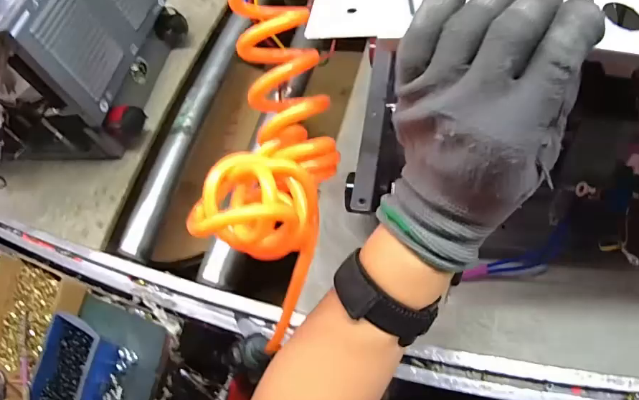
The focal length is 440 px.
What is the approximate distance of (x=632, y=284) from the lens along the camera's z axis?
37.0cm

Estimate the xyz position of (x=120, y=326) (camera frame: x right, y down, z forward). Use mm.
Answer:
(-237, 152, 476)

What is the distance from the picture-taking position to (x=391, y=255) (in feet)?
0.820

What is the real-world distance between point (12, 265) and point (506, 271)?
64.6 centimetres

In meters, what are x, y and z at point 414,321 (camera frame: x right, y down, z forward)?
(0.058, 0.074, 0.257)

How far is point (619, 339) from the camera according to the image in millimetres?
354

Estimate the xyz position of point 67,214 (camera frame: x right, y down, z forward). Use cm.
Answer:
(-39.8, 2.2, 61.8)

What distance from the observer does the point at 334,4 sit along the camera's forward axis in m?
0.225

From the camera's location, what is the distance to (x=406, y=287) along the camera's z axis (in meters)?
0.244

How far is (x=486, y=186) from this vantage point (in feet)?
0.640

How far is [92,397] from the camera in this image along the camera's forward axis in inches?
16.46

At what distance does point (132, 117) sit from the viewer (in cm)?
59.3

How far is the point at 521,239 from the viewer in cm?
42.6
